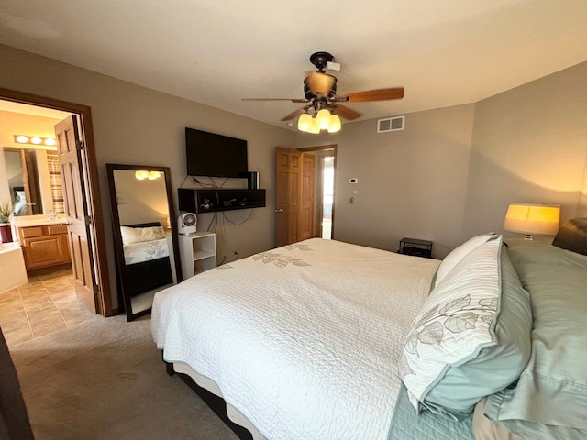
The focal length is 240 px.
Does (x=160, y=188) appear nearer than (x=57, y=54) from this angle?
No

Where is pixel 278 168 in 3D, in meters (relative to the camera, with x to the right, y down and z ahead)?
(-0.28, -0.95, 4.37)

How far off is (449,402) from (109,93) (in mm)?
3497

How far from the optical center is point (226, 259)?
3.89 m

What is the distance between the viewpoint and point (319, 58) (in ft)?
6.50

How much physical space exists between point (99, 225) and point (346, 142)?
3.74 m

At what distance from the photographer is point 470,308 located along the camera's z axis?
78cm

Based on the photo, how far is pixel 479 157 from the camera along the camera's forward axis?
308cm

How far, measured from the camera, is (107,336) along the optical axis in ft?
7.36

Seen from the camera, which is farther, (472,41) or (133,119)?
(133,119)

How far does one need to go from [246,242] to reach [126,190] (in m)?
1.96

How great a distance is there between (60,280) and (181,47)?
3.80 m

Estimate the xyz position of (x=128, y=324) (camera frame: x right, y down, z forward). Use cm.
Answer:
(-172, 108, 248)

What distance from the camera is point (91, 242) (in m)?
2.56

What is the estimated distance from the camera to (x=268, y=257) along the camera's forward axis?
2.26m

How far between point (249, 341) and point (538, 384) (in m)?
0.99

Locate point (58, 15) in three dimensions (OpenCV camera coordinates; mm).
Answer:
(-1572, -1369, 1590)

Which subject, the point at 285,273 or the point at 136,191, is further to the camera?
the point at 136,191

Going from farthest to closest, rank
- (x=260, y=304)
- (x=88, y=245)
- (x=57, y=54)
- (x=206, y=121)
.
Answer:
(x=206, y=121) → (x=88, y=245) → (x=57, y=54) → (x=260, y=304)

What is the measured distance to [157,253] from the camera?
2.92m

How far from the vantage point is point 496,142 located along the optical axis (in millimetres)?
2846

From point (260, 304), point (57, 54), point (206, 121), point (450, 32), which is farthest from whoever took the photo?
point (206, 121)

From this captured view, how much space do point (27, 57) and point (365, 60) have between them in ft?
9.48
